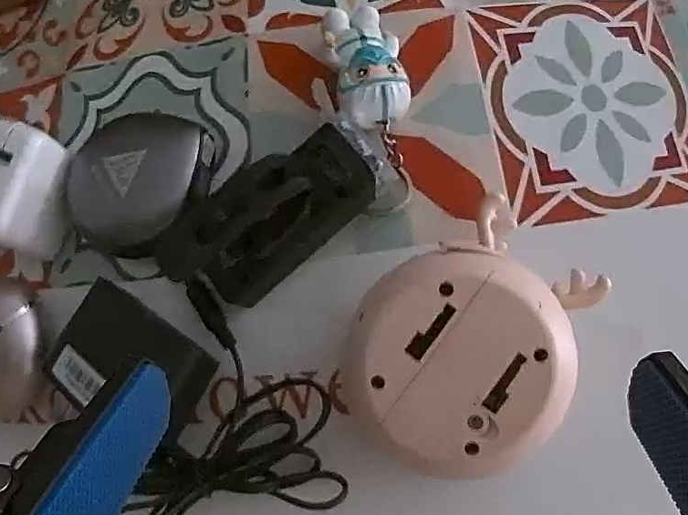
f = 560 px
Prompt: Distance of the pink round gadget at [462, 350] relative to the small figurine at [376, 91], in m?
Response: 0.091

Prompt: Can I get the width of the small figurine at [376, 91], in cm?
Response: 2.2

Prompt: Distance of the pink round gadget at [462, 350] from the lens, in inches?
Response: 6.2

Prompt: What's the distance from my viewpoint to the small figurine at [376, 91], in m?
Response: 0.191

